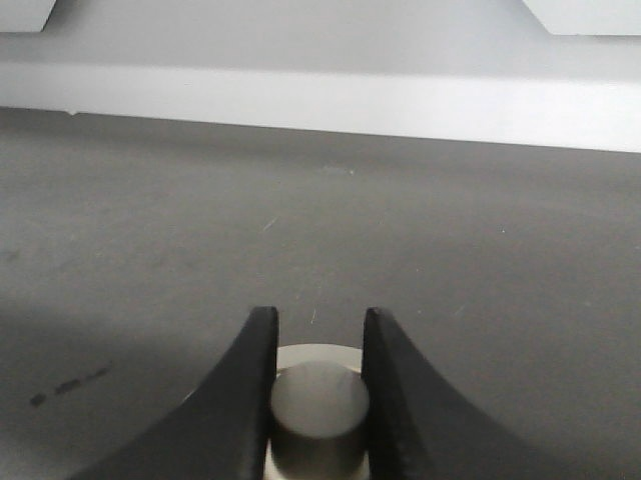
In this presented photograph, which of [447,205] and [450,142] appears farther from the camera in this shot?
[450,142]

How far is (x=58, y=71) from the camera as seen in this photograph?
0.822 m

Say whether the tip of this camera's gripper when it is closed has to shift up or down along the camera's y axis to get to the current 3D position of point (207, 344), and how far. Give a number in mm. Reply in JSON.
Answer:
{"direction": "down", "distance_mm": 40}

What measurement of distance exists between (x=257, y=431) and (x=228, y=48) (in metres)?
0.684

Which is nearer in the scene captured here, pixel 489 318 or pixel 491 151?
pixel 489 318

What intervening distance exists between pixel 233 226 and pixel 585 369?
0.282 metres

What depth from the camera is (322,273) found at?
0.358 metres

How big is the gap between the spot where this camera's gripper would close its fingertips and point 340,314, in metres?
0.194

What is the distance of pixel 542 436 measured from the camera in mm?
232

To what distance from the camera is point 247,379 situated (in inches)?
3.34

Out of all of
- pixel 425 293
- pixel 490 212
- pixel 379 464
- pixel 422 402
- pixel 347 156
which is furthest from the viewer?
pixel 347 156

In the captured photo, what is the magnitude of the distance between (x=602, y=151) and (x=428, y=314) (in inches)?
15.84

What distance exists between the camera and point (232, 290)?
341 millimetres

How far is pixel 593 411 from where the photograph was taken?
0.804ft

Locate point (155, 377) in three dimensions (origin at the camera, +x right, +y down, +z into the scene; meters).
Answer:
(-0.089, 0.082, 0.266)

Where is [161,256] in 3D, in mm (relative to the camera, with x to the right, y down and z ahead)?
(-125, 25, 386)

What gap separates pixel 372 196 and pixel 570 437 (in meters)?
0.291

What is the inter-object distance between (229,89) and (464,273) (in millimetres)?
497

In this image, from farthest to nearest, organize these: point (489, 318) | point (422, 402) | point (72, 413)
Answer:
point (489, 318) → point (72, 413) → point (422, 402)

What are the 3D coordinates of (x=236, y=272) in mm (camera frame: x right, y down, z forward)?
(-63, 36, 362)

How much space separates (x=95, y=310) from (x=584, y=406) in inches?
11.36

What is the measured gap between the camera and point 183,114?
77.4cm

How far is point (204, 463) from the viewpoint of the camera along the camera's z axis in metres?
0.060

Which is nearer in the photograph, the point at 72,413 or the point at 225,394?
the point at 225,394

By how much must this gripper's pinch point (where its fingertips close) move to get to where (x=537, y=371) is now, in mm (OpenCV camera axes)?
(116, 50, 149)

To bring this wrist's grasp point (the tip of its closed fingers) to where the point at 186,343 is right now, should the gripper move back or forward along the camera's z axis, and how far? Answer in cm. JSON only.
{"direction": "forward", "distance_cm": 17.0}

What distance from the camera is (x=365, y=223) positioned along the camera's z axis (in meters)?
0.432
